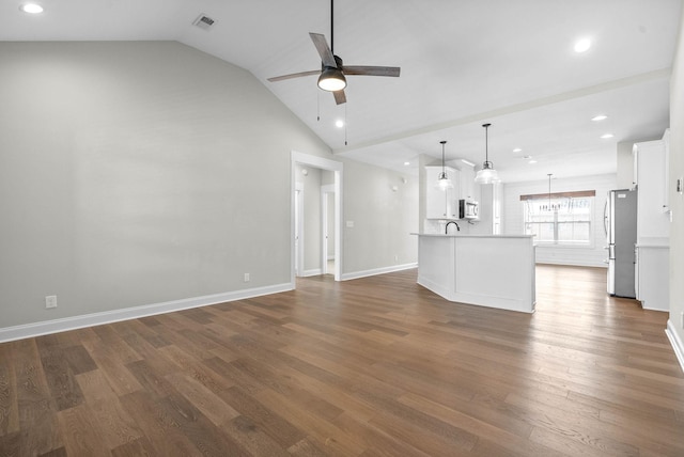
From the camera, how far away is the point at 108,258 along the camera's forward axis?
12.4ft

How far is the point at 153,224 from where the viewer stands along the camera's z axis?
4.15 m

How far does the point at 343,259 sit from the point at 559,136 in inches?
182

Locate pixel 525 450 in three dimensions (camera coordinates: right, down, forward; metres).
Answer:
(0.90, 1.09, 1.54)

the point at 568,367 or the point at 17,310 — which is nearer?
the point at 568,367

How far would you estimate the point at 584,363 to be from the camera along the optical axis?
2.54 meters

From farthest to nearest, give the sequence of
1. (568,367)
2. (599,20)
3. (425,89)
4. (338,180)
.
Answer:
(338,180) > (425,89) > (599,20) > (568,367)

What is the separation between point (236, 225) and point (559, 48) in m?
4.77

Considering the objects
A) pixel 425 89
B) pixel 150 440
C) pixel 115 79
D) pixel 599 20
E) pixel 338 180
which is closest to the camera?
pixel 150 440

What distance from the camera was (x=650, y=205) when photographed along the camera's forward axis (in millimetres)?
4379

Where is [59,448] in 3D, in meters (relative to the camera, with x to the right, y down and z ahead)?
(-1.45, 1.13, 1.61)

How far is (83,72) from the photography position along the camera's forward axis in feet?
11.9

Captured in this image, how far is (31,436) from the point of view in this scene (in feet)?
5.63

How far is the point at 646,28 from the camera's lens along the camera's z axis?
121 inches

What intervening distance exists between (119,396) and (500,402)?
250 centimetres

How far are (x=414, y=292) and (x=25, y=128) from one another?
5529mm

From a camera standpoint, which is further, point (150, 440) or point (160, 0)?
point (160, 0)

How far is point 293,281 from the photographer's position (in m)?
5.78

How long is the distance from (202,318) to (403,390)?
2815 millimetres

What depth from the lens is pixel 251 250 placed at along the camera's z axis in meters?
5.20

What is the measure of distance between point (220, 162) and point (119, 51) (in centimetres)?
175

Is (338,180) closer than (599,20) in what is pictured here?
No

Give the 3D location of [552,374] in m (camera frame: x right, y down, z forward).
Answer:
(1.57, 1.09, 2.36)
